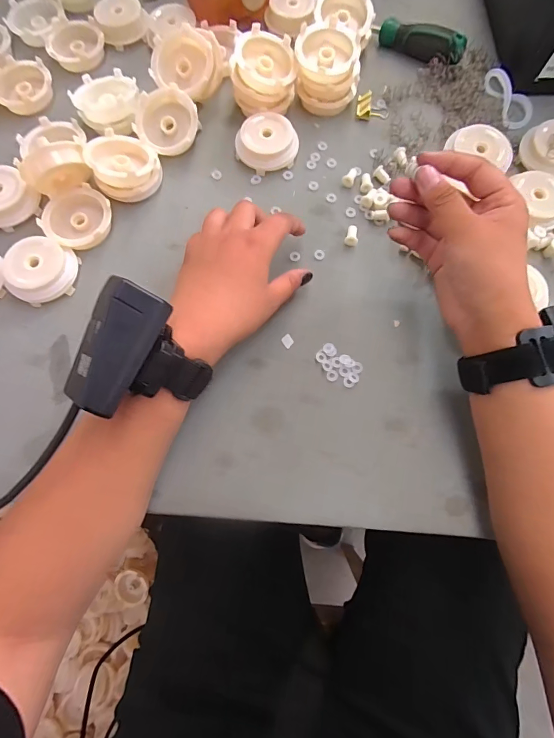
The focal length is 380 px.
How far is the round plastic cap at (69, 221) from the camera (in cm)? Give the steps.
Opposite edges: (49, 199), (107, 236)
Physical size ≈ 6.0 cm
Size in the image = sqrt((107 - 49)^2 + (236 - 199)^2) = 69 px
Distance from the camera = focal length * physical size / size in the image = 380 * 6.0 / 69 = 33.0 cm
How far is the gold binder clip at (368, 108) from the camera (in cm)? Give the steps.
Opposite edges: (355, 110), (387, 110)
Physical size ≈ 3.1 cm
Size in the image = 387 - 355 = 32 px
Distance from the camera = focal length * physical size / size in the image = 380 * 3.1 / 32 = 36.8 cm
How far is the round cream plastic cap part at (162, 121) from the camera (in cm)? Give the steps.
Opposite edges: (167, 86), (167, 157)
Physical size ≈ 6.6 cm
Size in the image = 157 - 86 = 71 px
Distance from the camera = focal length * physical size / size in the image = 380 * 6.6 / 71 = 35.3 cm
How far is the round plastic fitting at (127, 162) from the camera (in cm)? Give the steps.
Opposite edges: (87, 165), (161, 165)
Physical size ≈ 6.5 cm
Size in the image = 161 - 87 = 74 px
Distance from the camera = focal length * physical size / size in the image = 380 * 6.5 / 74 = 33.4 cm
